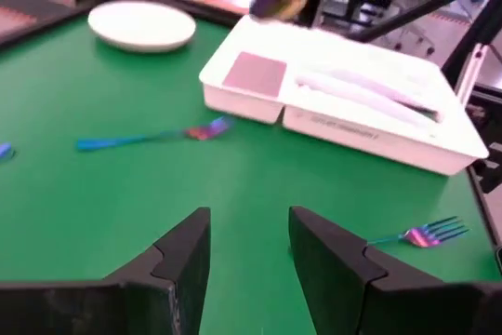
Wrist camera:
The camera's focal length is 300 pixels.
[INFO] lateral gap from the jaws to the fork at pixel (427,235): 21.9 cm to the right
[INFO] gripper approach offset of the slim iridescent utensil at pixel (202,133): 30.8 cm
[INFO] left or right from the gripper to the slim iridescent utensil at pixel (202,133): left
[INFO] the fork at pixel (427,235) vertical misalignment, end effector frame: 12.6 cm down
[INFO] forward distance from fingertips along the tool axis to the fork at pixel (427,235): 19.4 cm
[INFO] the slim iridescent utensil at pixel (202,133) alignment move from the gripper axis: 3.8 cm to the left; 3.7 cm down
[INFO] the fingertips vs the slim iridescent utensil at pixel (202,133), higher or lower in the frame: lower
